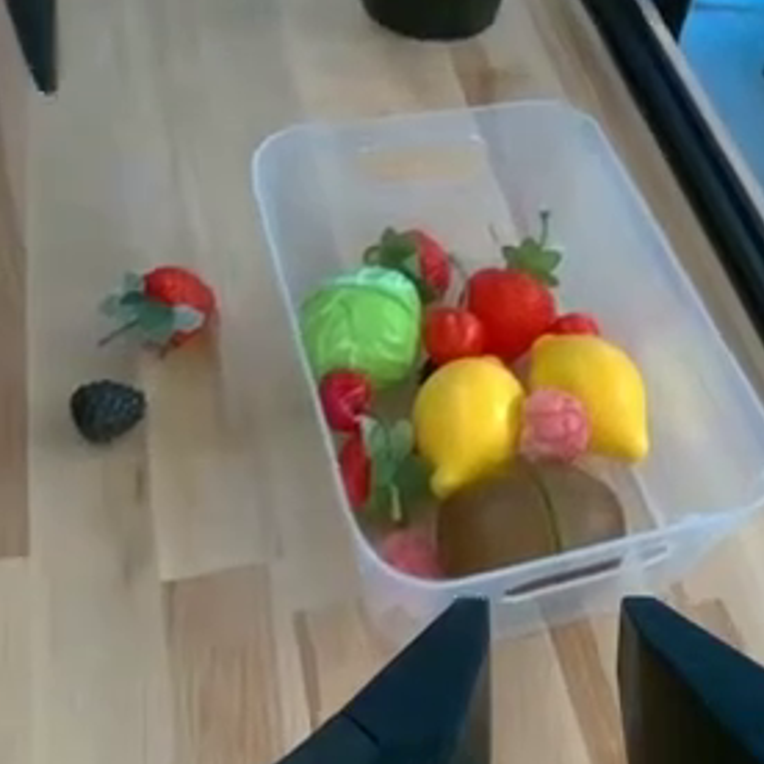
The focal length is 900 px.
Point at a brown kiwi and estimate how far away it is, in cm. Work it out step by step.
Position in the image: (521, 516)
Edge pixels: (438, 534), (608, 487)
Size in the image = sqrt((608 - 438)^2 + (534 - 487)^2) = 176 px
Physical size: about 6.4 cm
Distance from the camera = focal length * physical size / size in the image = 900 * 6.4 / 176 = 32.7 cm
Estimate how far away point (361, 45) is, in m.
0.491
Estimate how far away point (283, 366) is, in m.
0.374
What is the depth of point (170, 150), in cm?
43.1
